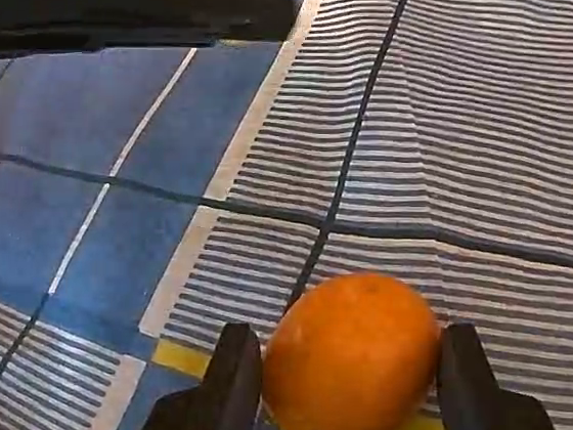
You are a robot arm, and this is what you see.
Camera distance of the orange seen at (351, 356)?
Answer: Roughly 114 mm from the viewpoint.
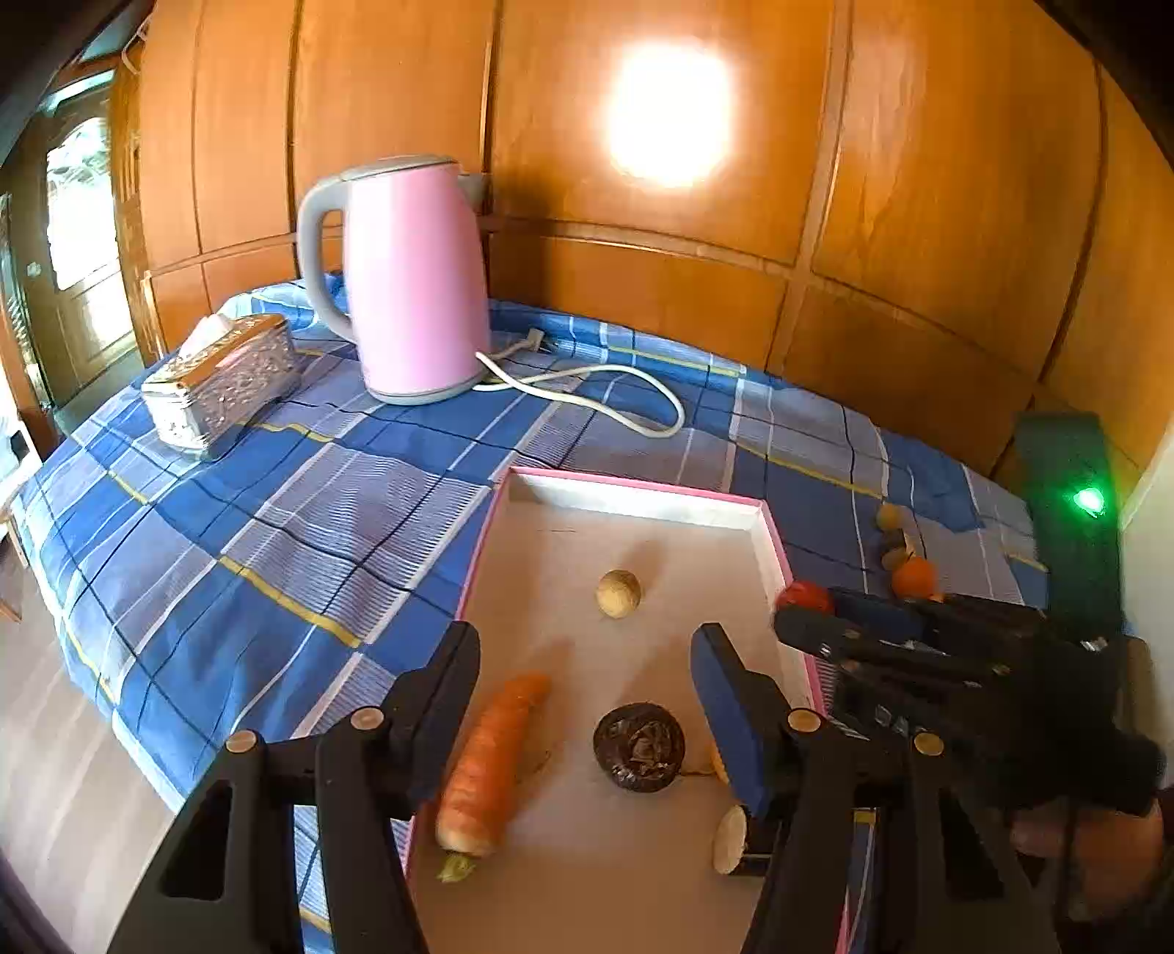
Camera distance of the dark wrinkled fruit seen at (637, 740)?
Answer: Roughly 182 mm from the viewpoint.
